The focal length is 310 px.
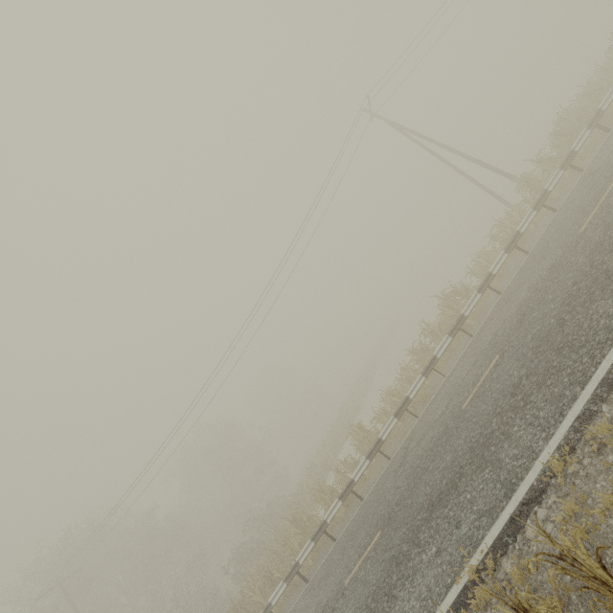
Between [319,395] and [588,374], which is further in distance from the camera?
[319,395]

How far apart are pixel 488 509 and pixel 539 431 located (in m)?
1.60

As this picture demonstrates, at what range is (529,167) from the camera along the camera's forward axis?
34.1 metres

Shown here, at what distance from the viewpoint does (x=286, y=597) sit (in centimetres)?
1406

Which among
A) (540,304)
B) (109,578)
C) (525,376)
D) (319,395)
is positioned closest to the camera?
(525,376)

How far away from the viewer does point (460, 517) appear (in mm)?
5785

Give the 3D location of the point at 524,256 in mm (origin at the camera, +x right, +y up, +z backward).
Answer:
(9181, 2119, -12914)

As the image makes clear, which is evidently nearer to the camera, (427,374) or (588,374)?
(588,374)

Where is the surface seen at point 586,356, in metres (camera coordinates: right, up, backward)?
(4.90, -0.88, -5.36)

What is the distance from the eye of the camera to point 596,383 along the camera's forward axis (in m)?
4.85

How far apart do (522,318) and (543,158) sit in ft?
34.1

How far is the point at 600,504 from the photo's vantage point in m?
3.82

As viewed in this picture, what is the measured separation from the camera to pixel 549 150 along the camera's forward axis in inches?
1113

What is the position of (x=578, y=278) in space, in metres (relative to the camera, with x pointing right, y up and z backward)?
(6.29, 0.65, -7.07)

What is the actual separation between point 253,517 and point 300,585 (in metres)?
17.0

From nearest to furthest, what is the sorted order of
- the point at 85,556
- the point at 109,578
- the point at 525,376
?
1. the point at 525,376
2. the point at 85,556
3. the point at 109,578

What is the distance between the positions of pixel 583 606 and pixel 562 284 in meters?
6.60

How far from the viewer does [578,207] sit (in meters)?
9.77

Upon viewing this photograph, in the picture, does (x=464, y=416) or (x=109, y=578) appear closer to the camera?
(x=464, y=416)
